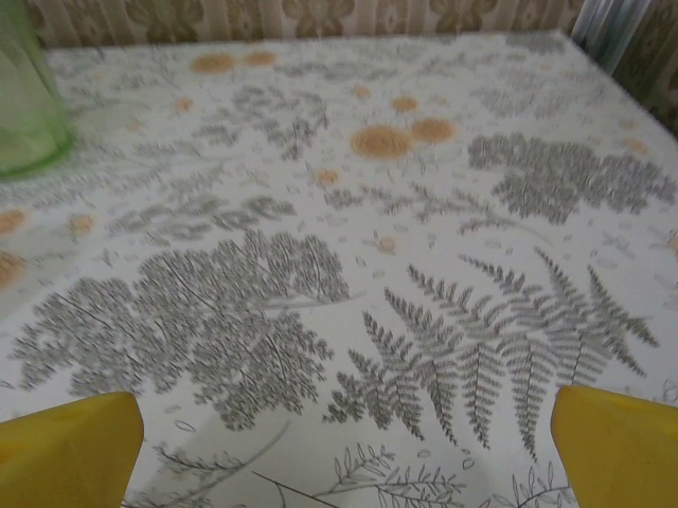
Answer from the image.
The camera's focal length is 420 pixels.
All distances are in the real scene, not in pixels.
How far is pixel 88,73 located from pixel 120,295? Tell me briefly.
~250 millimeters
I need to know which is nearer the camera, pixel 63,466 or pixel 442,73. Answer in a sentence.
Pixel 63,466 is closest.
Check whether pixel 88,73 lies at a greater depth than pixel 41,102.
Yep.
